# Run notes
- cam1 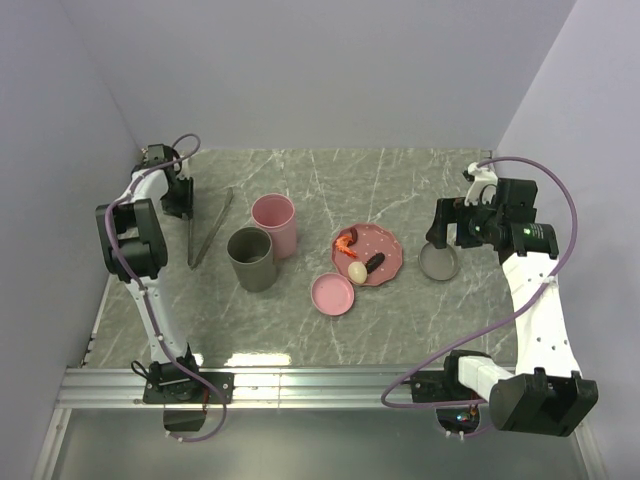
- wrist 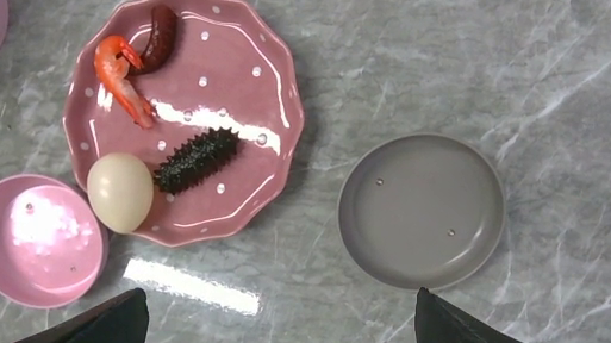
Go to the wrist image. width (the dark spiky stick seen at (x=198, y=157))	0.031 metres
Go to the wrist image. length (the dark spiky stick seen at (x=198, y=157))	0.072 metres
